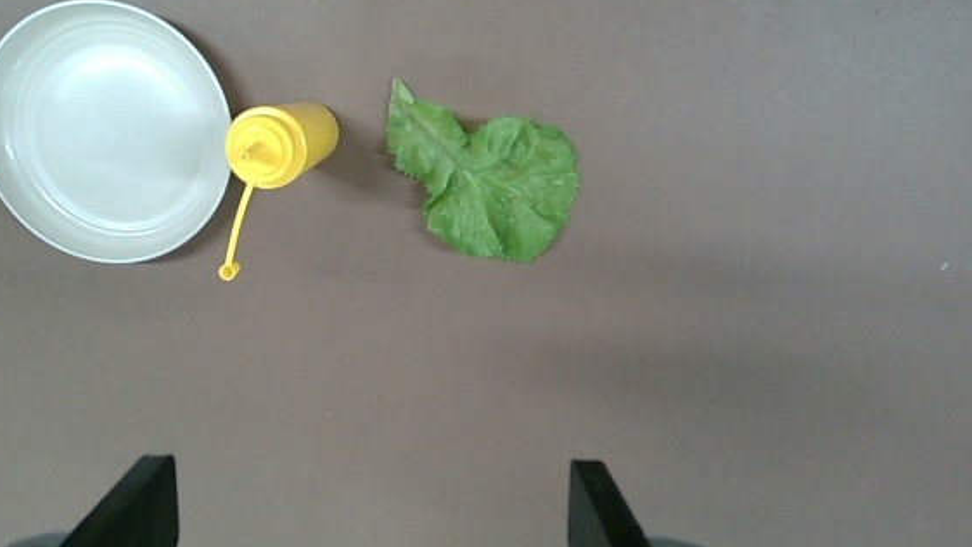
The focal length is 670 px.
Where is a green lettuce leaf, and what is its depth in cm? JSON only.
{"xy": [488, 182], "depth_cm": 51.5}
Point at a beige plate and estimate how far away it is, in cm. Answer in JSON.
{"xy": [99, 128], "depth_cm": 52.0}
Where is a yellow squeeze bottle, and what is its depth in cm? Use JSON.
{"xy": [279, 142], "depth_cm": 37.4}
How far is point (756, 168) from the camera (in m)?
0.513
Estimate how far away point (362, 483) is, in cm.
58.7
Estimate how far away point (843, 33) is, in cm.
48.9
